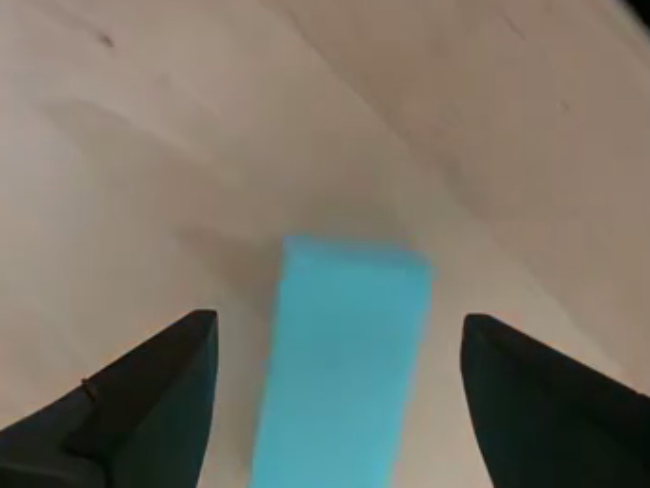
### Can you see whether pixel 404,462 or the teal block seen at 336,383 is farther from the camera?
pixel 404,462

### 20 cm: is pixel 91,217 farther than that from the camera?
No.

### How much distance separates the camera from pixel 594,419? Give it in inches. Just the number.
2.7

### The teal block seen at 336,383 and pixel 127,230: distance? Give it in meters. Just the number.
0.056

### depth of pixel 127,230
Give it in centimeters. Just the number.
13.3

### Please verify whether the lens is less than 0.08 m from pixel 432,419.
No.

